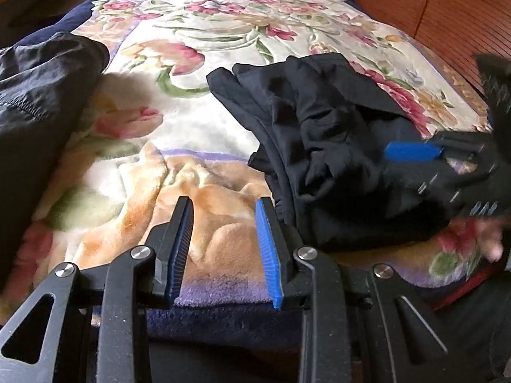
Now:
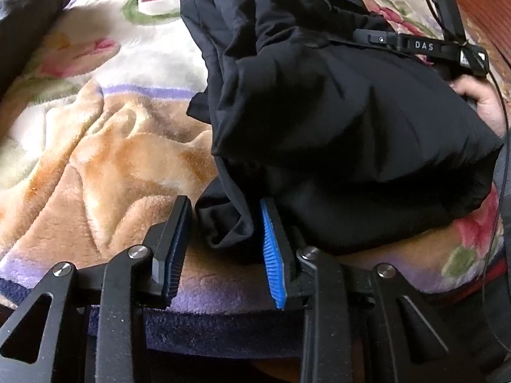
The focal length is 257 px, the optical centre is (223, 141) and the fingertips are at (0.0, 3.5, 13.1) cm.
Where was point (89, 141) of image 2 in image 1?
[169, 190]
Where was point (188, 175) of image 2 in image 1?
[248, 210]
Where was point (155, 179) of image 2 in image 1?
[228, 213]
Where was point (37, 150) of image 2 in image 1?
[119, 195]
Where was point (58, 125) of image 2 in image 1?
[135, 177]
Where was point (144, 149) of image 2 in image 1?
[215, 195]
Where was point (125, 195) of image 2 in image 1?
[210, 225]
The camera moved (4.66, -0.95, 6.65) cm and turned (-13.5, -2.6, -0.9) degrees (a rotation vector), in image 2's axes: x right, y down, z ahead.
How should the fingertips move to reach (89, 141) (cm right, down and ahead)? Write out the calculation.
Match in image 1: (169, 190)
Lens distortion: too large to triangulate
Estimated depth ≈ 13.9 cm
Right of the camera ≈ -8.1 cm
Down from the camera ≈ 0.0 cm
From the fingertips = (right, down, depth) - fingertips = (-8.1, 0.0, 13.9) - (0.0, 3.5, 13.1) = (-8.1, -3.5, 0.8) cm
If I closed now, would that point be between the fingertips? no
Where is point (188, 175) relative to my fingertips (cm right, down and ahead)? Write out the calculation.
Match in image 1: (248, 210)
Lens distortion: small
Without the rotation = (248, 210) rotated by (13.5, 2.6, 0.9) degrees = (258, 149)
Disparity in x = 258 - 188 = 70 px
Pixels from centre = 258 - 223 = 35 px
Depth = (focal length * move right - pixels from centre * move ahead) / disparity = (257 * 4.66 - 35 * 6.65) / 70 = (1197.62 - 232.75) / 70 = 964.87 / 70 = 13.8 cm
Right of the camera = (x - centre x) * depth / focal length = (188 - 223) * 13.8 / 257 = -1.9 cm
Down from the camera = (y - centre y) * depth / focal length = (175 - 141) * 13.8 / 257 = 1.8 cm
From the fingertips = (right, down, depth) - fingertips = (-1.9, 1.8, 13.8) - (0.0, 3.5, 13.1) = (-1.9, -1.7, 0.7) cm
If I closed now, would that point be between the fingertips? maybe
